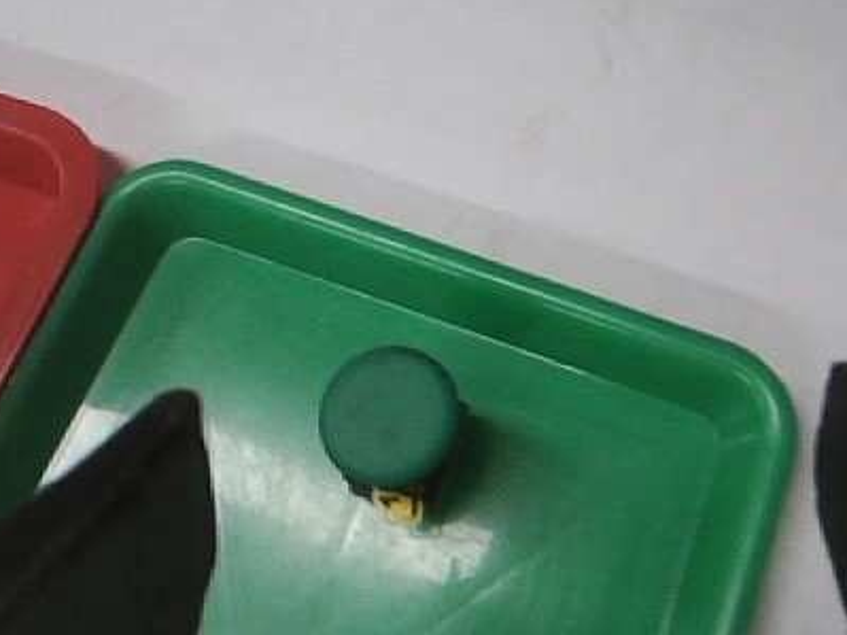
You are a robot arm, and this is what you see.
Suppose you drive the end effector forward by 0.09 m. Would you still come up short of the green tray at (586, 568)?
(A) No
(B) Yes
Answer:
B
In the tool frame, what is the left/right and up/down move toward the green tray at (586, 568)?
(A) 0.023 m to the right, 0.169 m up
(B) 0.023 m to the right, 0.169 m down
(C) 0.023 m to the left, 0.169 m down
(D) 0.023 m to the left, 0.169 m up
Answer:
B
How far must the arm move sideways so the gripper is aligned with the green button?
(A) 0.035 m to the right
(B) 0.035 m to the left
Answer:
B
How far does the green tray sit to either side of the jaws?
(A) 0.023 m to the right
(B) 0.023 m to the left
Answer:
A
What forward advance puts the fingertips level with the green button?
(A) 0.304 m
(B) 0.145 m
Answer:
B
